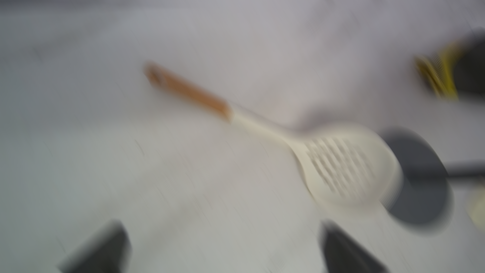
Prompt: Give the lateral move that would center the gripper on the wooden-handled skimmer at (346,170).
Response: That's 17cm to the right.

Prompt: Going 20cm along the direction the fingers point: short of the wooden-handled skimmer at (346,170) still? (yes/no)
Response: no

